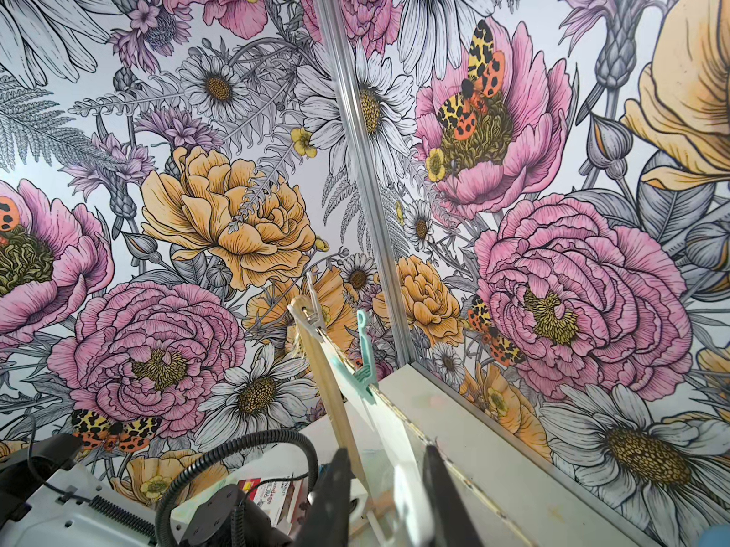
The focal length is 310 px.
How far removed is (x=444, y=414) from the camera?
0.74 metres

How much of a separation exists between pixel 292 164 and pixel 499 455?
75.4 cm

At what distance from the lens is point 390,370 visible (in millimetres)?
991

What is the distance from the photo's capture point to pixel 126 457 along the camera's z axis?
68.7 cm

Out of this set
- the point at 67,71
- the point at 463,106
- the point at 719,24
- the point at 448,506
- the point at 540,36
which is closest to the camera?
the point at 448,506

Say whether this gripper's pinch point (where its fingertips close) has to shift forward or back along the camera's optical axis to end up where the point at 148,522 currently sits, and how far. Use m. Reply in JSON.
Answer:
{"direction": "forward", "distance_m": 0.250}

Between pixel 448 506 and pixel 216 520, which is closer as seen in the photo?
pixel 448 506

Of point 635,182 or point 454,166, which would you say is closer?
point 635,182

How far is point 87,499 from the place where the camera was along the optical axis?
328 millimetres

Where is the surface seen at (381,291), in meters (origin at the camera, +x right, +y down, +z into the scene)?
(0.052, 0.053, 0.914)

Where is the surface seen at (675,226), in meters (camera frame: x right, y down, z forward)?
(0.338, -0.048, 0.314)

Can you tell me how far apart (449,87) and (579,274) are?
350mm

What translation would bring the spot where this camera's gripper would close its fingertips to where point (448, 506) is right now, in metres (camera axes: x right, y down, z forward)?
(0.012, -0.005, -0.026)

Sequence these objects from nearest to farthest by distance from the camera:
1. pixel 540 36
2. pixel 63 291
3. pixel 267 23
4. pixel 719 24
pixel 719 24 < pixel 540 36 < pixel 63 291 < pixel 267 23

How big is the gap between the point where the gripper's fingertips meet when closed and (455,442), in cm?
67.7

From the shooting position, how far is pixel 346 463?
0.287ft

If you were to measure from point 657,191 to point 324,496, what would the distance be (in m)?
0.43

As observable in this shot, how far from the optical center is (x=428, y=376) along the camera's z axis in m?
0.89

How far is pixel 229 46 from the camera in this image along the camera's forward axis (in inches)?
25.35

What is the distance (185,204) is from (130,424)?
1.501 ft

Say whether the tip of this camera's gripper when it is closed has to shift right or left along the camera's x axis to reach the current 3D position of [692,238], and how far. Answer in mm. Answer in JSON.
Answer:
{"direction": "right", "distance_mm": 340}

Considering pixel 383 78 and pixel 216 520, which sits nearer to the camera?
pixel 216 520

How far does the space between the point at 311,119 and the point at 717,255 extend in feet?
2.39

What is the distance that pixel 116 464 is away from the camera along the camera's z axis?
680 mm

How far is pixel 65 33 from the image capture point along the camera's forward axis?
0.55 metres

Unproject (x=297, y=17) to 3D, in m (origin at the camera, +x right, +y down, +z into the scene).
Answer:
(-0.142, -0.510, 0.687)

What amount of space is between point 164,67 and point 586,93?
696 millimetres
